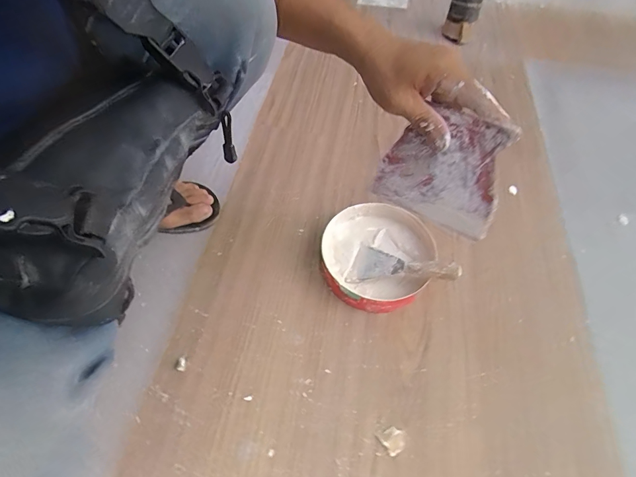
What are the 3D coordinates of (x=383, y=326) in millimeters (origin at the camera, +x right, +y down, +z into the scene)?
(98, 130, 569)

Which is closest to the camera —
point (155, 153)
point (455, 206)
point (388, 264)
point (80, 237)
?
point (80, 237)

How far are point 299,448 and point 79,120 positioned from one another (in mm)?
430

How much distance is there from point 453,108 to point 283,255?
1.193 feet

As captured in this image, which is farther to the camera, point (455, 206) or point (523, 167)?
point (523, 167)

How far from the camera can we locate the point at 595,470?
0.477m

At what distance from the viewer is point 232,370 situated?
525mm

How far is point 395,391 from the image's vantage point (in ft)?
1.700

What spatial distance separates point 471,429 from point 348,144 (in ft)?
1.800

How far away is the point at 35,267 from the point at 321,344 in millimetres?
417

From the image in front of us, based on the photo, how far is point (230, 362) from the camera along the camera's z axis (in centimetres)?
53.2

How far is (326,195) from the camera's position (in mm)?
718

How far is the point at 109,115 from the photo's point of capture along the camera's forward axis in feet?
0.820

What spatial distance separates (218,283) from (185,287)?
5.0cm

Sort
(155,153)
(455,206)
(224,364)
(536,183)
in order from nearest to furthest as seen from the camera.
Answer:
(155,153) → (455,206) → (224,364) → (536,183)

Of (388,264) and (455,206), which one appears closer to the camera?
(455,206)

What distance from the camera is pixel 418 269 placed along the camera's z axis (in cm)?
57.0

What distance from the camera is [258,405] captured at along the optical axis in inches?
19.77

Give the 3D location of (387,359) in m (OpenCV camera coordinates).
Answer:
(0.099, 0.172, 0.542)

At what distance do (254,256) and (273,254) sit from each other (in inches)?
1.20

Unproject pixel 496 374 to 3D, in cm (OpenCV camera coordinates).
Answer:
(25.2, 19.1, 53.8)

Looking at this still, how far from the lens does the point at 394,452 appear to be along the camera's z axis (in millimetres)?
475

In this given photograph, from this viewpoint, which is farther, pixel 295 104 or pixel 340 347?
pixel 295 104
